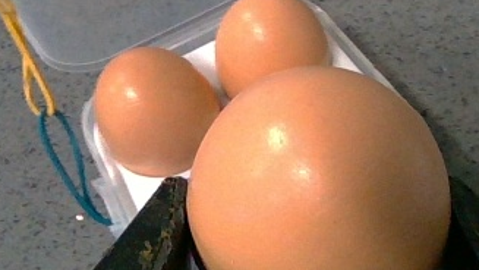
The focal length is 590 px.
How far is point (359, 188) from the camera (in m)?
0.08
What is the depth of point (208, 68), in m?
0.22
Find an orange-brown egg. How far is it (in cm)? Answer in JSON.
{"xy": [271, 33], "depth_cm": 19.5}
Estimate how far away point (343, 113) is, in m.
0.08
